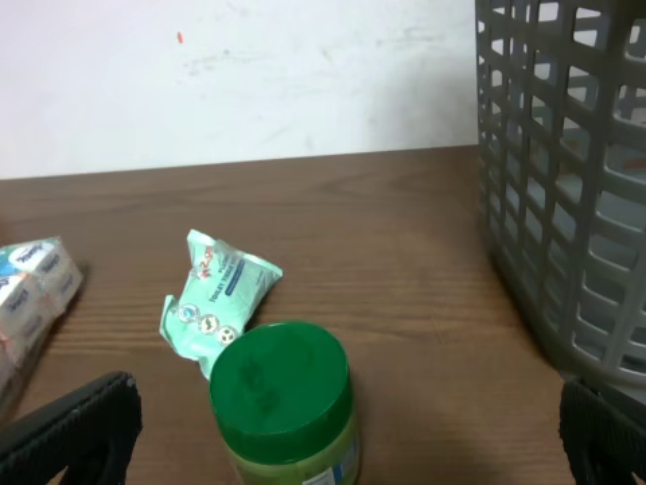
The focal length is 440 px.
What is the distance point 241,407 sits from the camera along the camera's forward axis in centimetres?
19.4

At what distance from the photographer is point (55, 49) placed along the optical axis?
56.1 centimetres

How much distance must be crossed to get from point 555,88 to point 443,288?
0.198 meters

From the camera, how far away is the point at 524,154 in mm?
255

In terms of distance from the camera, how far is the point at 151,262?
17.53 inches

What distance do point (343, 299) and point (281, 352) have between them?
15.4cm

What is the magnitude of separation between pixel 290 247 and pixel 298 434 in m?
0.269

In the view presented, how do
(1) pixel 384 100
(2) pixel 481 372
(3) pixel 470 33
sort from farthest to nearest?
(1) pixel 384 100 > (3) pixel 470 33 > (2) pixel 481 372

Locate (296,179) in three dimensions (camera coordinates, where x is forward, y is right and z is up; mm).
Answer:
(566, -33, 80)

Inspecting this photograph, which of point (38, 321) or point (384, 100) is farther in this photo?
point (384, 100)

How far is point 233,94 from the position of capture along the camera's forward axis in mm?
581

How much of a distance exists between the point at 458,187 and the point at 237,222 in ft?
0.842

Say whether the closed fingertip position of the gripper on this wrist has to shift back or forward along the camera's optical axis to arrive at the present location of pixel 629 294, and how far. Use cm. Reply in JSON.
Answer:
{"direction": "forward", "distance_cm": 10.0}

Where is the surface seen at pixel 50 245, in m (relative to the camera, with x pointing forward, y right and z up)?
(0.385, -0.233, -0.003)

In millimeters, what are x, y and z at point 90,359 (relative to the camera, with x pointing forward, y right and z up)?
(345, -178, -90)

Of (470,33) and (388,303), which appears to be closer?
(388,303)

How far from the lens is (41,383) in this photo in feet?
1.082

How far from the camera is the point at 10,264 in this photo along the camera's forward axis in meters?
0.360

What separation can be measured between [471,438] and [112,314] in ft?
1.002

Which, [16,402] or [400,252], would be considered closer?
[16,402]

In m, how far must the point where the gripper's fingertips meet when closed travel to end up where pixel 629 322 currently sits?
0.184

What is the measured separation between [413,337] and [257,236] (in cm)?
21.1

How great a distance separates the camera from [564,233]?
0.735ft

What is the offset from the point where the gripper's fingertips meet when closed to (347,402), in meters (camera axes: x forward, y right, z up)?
(0.112, 0.008, -0.042)

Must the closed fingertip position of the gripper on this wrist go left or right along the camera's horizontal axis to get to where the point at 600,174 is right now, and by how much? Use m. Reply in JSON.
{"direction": "right", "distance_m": 0.115}

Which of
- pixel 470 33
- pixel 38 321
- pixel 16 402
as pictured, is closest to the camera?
pixel 16 402

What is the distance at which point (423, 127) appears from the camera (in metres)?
0.590
